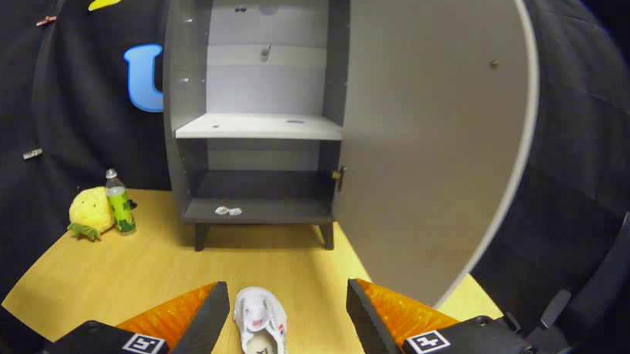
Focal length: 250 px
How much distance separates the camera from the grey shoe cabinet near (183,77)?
The depth is 0.433 m.
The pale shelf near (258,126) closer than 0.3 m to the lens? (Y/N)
N.
